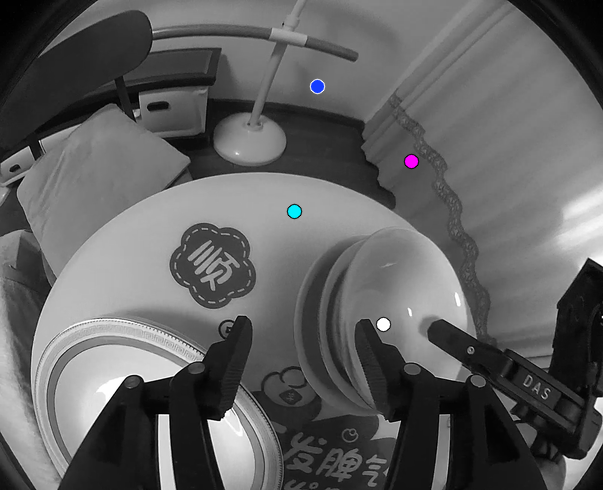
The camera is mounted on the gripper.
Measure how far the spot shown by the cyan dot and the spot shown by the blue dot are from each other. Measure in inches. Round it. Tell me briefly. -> approx 53in
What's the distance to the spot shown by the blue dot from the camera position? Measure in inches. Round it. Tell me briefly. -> About 45in.
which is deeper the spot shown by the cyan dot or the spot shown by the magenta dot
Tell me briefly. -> I think the spot shown by the magenta dot.
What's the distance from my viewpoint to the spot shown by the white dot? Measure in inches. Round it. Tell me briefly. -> Estimated at 8in.
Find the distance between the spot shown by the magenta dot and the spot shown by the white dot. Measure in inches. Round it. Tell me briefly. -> Roughly 45in.
